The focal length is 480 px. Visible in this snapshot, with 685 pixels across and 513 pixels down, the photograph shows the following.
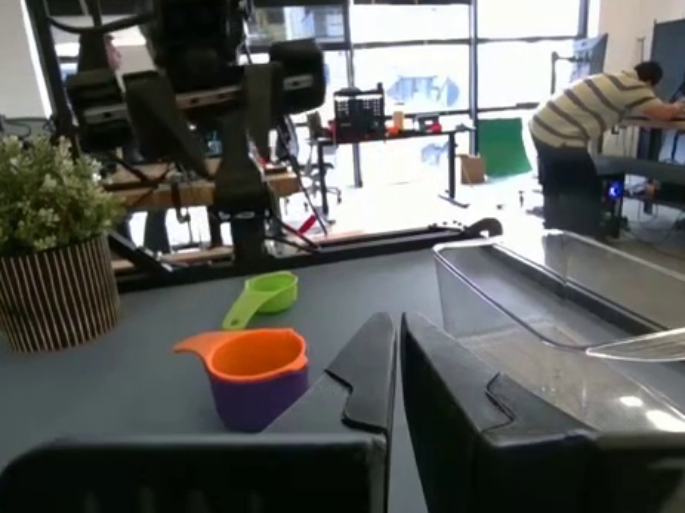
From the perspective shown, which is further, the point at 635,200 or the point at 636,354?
the point at 635,200

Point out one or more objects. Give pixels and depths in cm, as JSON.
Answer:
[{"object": "purple cup", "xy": [253, 396], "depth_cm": 36.3}]

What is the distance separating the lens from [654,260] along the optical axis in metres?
2.725

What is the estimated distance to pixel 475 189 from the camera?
429.3cm

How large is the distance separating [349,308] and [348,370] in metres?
0.519

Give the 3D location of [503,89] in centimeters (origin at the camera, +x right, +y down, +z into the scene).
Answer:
(143.3, -148.4, 424.5)

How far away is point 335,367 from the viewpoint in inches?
3.07

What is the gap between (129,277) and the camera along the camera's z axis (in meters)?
0.721

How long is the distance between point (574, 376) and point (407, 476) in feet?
0.427

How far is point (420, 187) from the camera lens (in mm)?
4270

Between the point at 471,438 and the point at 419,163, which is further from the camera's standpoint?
the point at 419,163

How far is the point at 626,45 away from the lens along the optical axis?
3.957m

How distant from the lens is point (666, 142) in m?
3.099

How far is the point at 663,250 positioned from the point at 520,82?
2087mm

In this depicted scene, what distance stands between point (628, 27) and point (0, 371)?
4816mm

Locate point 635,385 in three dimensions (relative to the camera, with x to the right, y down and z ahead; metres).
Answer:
(0.183, 0.080, 0.294)

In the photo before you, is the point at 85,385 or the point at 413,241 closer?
the point at 85,385

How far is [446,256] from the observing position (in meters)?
0.469
